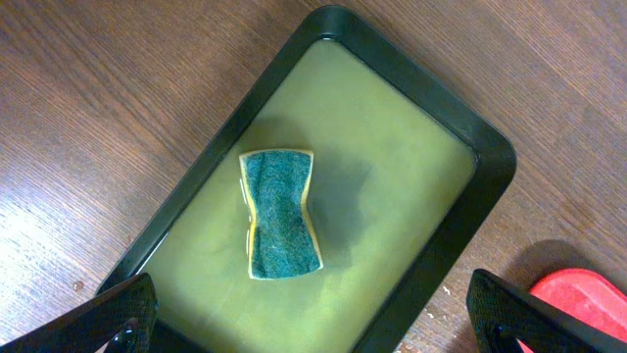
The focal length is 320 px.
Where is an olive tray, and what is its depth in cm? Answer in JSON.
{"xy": [392, 176], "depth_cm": 26.1}
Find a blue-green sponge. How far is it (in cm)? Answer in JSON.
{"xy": [281, 215], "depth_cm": 22.5}
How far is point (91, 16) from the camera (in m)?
0.241
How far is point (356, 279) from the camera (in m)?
0.258
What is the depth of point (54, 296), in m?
0.236
